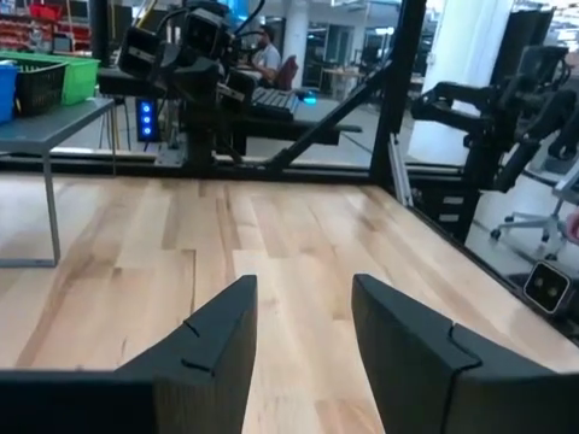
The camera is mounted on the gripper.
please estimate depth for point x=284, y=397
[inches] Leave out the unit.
11.2
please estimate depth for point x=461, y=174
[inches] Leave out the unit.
34.7
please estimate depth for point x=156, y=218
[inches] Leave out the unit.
21.4
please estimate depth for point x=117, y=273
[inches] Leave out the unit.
16.0
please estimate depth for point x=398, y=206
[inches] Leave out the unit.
27.8
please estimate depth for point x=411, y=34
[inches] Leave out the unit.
27.7
